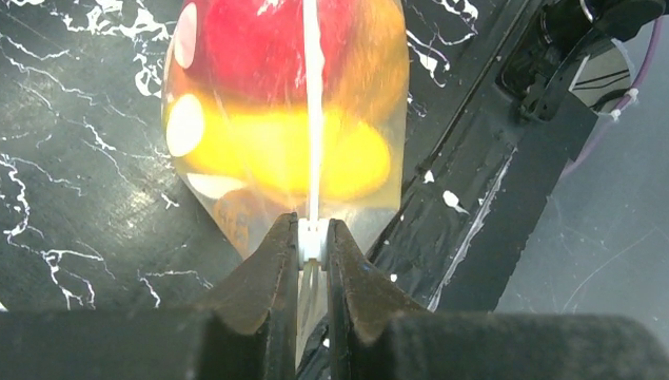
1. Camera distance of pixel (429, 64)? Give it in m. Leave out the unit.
0.436
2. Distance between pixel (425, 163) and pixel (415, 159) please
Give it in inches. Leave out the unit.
0.4
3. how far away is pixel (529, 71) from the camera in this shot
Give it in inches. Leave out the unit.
18.0
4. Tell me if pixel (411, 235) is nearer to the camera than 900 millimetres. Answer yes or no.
Yes
